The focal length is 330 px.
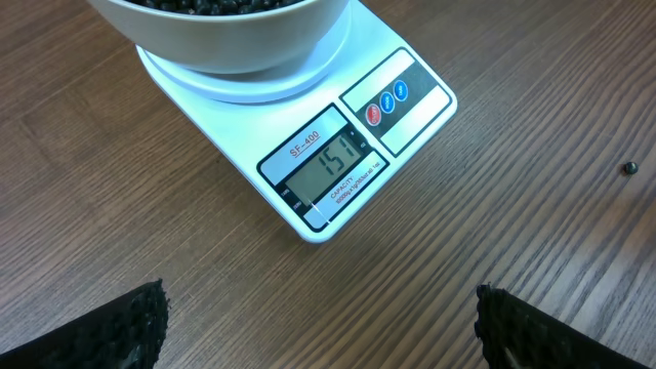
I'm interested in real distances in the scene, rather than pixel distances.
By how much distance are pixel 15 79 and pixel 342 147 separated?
22.3 cm

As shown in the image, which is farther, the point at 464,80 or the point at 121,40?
the point at 464,80

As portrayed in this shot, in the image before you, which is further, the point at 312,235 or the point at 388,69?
the point at 388,69

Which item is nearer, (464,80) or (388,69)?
(388,69)

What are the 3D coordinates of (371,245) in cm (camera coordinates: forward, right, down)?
(21.8, 2.7, 3.9)

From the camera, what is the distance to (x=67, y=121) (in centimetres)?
21.6

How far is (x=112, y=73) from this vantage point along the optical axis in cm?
23.0

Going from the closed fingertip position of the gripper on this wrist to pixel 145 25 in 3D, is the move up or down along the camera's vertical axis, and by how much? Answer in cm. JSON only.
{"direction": "up", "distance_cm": 9.9}

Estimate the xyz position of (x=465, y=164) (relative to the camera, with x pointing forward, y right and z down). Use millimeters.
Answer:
(245, 100, -16)

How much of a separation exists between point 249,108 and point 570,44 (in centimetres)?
29.1

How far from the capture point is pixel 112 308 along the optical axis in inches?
2.95

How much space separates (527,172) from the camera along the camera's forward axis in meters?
0.25

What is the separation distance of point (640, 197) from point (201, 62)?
12.87 inches

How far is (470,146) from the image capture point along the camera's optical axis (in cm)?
25.0

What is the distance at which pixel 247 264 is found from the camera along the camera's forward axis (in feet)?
0.67

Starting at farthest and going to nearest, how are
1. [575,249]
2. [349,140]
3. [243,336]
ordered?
[575,249] > [349,140] > [243,336]

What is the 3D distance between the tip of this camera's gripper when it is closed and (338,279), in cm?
11.7

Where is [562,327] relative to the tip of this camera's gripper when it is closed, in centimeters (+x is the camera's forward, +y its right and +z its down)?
(-2.6, 5.0, -0.4)

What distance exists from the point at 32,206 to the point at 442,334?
26.3cm

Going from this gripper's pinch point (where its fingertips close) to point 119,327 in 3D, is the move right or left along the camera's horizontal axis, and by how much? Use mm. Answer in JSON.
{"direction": "left", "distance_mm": 47}

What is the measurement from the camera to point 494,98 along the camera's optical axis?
266 millimetres

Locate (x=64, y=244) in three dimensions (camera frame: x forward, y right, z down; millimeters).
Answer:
(194, -157, 35)

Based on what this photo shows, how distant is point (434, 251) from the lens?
22.2 centimetres

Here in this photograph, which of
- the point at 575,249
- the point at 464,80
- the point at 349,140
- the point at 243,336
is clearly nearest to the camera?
the point at 243,336

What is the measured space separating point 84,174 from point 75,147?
0.02 metres

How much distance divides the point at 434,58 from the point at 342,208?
155mm

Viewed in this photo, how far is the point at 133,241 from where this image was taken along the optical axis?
0.20 metres
